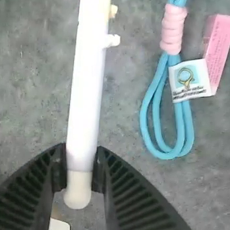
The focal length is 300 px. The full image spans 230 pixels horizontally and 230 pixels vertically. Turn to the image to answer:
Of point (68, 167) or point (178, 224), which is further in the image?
point (68, 167)

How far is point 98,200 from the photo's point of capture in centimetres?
25.8

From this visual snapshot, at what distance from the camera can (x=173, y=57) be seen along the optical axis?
0.222 meters

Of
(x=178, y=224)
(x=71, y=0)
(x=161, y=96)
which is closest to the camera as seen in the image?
(x=178, y=224)

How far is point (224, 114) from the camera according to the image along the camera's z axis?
0.253 meters

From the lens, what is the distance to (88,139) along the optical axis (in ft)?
0.418

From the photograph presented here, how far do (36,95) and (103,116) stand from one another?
55 millimetres

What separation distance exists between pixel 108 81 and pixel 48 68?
0.047 meters

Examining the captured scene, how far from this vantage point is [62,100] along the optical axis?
233 mm

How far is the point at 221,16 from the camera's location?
0.711 feet

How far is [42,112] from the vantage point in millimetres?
233

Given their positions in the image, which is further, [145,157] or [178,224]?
[145,157]

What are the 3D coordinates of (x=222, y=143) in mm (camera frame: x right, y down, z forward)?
(91, 24, 259)

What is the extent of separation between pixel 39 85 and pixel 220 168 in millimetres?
169

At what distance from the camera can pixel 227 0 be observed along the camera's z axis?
22.9cm

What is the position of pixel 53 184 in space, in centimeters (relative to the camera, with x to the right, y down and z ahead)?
(-2.4, 2.7, 11.4)
